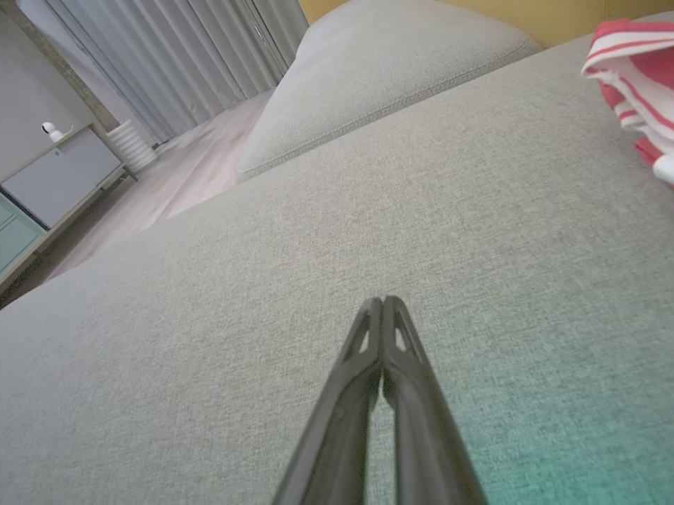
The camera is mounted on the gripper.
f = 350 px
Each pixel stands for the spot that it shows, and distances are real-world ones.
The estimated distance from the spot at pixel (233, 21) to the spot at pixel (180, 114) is 3 feet.
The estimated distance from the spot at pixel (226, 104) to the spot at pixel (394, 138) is 12 feet.
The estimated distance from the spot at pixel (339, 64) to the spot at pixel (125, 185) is 9 feet.
